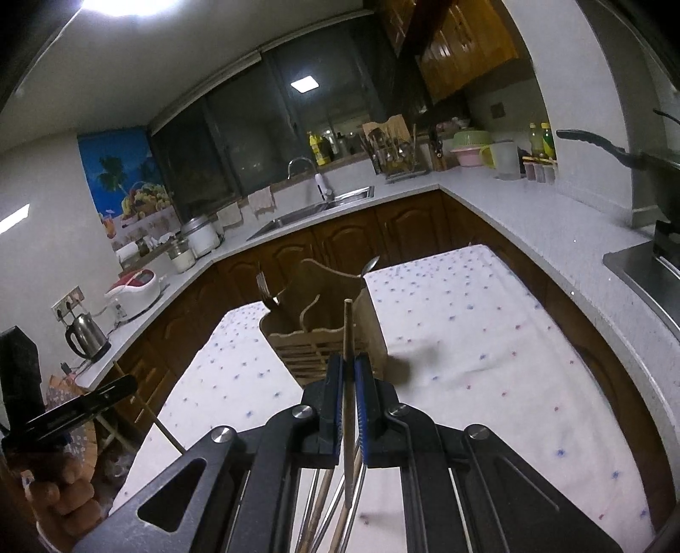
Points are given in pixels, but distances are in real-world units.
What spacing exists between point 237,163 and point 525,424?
2371mm

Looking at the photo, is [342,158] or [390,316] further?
[342,158]

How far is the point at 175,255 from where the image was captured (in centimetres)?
151.5

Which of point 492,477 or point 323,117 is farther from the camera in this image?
point 323,117

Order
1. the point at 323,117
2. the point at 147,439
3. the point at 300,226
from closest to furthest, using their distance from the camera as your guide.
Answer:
the point at 147,439 → the point at 300,226 → the point at 323,117

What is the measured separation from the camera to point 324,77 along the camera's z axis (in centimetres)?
149.8

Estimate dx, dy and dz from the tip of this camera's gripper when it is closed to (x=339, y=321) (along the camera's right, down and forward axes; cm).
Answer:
(-1.0, 0.6, 24.9)

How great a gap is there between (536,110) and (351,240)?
1200mm

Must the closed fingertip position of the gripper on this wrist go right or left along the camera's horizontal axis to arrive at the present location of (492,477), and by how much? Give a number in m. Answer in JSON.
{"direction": "right", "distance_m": 0.034}

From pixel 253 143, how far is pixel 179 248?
1.030m

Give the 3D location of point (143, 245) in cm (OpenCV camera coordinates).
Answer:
(-152.3, -35.4, 151.7)

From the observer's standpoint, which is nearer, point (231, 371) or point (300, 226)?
point (231, 371)

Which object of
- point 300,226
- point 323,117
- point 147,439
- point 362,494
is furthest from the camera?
point 323,117

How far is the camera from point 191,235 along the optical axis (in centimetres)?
165.7

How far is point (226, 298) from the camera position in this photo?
5.289 feet

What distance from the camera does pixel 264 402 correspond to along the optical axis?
15.72 inches

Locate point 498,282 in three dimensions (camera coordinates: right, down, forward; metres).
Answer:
(0.295, -0.019, 0.445)

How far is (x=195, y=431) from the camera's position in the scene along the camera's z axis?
1.217 feet

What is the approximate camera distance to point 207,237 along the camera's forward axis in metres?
1.744

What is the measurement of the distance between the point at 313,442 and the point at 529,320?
0.398 metres

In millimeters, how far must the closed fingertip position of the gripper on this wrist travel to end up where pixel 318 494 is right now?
225

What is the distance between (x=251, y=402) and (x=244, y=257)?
1243mm

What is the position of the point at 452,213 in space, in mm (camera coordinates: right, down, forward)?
(495, -366, 1107)

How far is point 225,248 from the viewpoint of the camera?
163.4cm

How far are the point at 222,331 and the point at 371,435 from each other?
71.6 cm

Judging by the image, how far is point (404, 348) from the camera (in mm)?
404

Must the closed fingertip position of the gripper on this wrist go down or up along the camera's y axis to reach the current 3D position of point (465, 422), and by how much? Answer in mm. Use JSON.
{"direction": "down", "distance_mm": 116}
